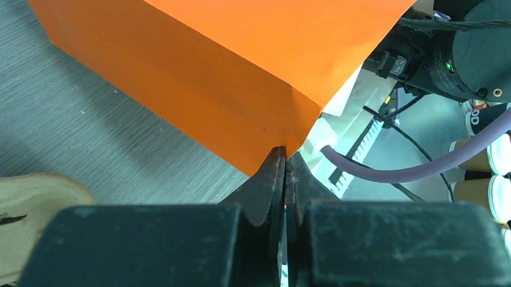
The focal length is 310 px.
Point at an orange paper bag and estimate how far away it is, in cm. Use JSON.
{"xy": [229, 29], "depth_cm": 13.1}
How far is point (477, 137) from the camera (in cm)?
14.8
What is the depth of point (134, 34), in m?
0.164
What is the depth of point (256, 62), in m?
0.122
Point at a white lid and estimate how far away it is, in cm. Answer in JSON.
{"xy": [502, 195], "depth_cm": 60.7}
